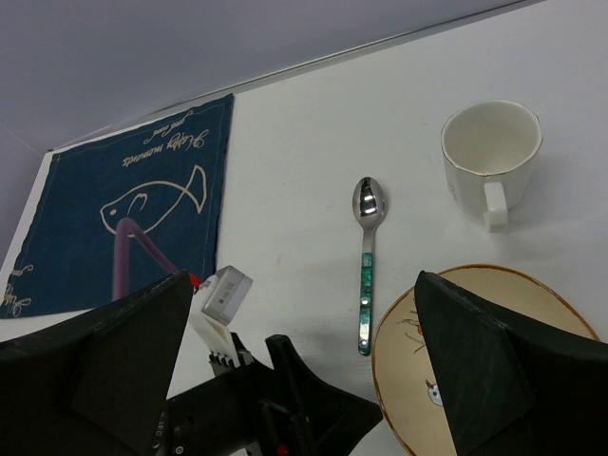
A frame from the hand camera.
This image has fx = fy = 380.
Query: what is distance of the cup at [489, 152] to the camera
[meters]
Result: 0.384 m
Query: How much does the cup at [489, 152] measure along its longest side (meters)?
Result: 0.119 m
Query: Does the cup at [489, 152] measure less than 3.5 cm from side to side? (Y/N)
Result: N
